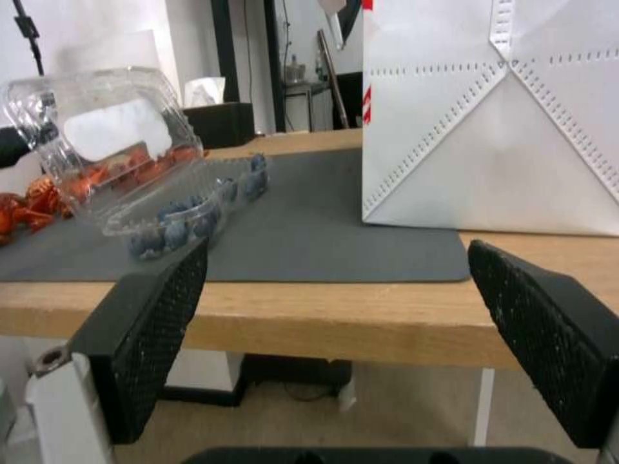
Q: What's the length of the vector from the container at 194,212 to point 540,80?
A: 27.1 centimeters.
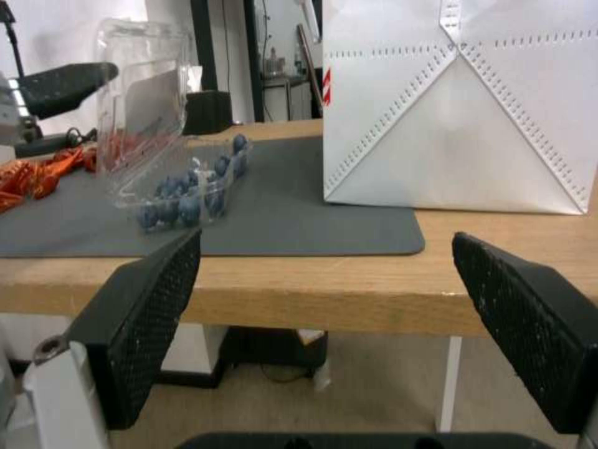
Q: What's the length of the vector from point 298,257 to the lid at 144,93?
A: 16.4 centimeters.
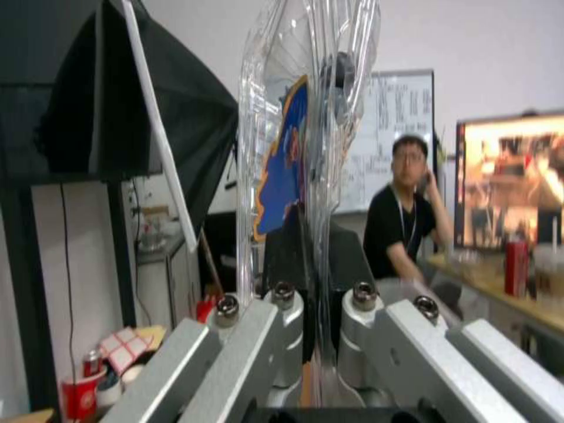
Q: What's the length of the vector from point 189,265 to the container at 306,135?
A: 216.8 centimeters.
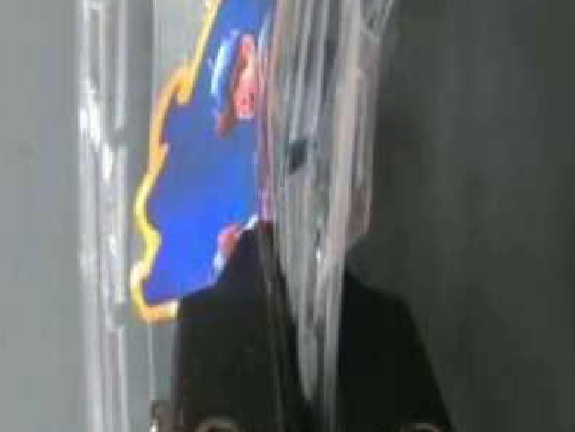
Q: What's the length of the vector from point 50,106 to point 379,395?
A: 19.0 centimeters.
